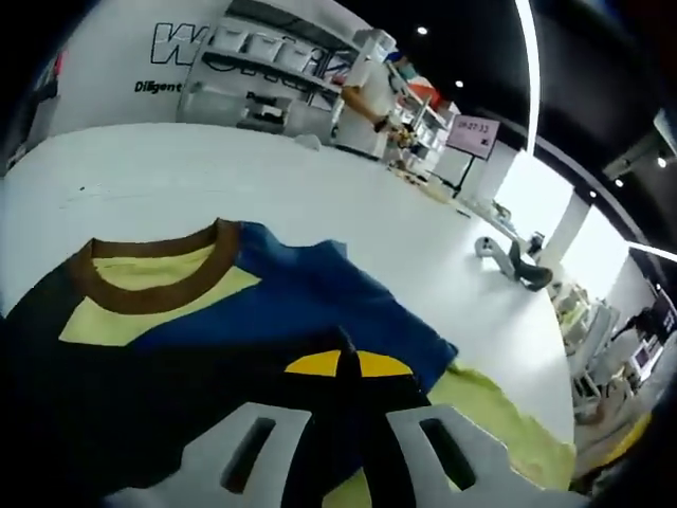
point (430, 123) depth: 3619 mm
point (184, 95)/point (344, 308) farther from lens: Point (184, 95)
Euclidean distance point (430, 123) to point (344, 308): 4630 mm
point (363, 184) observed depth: 559 mm
